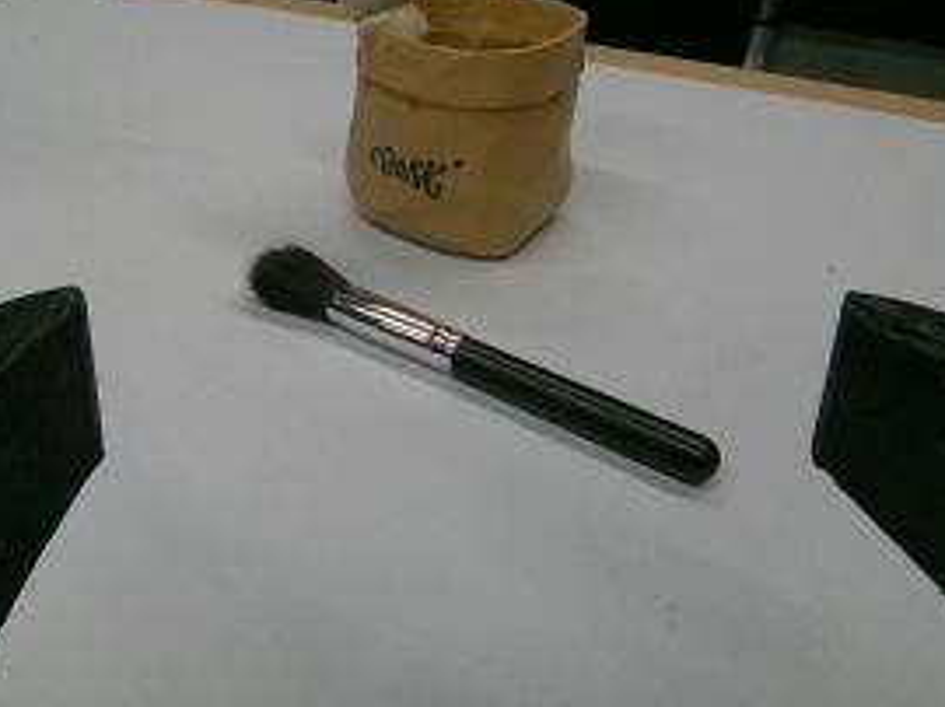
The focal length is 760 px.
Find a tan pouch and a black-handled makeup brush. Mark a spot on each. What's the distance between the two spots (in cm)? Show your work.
Tan pouch: pixel (460, 131), depth ≈ 24.5 cm
Black-handled makeup brush: pixel (488, 369), depth ≈ 20.9 cm
Gap in the image plane ≈ 7.3 cm
Depth gap = 24.5 − 20.9 = 3.6 cm
Total distance = √(gap in the image plane² + depth gap²) = √(7.3² + 3.6²) = 8.1 cm
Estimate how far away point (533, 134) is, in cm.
25.1
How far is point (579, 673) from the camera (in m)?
0.15
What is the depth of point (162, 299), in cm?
26.1
